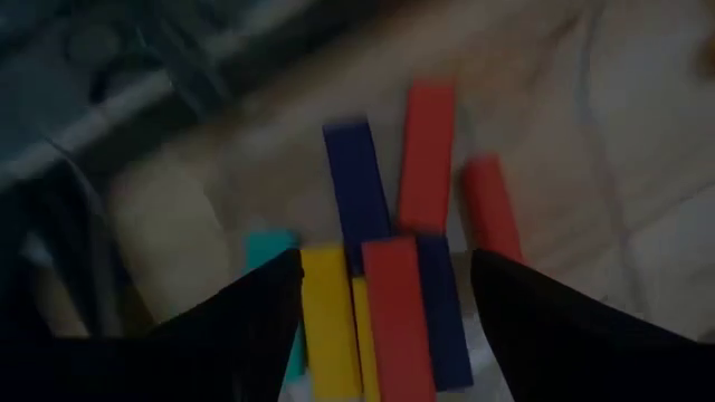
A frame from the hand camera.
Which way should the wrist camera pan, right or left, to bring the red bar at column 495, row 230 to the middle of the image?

Right.

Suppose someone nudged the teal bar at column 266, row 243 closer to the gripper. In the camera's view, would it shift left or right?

Right.

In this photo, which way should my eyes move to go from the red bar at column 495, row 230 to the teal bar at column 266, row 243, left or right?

Left.

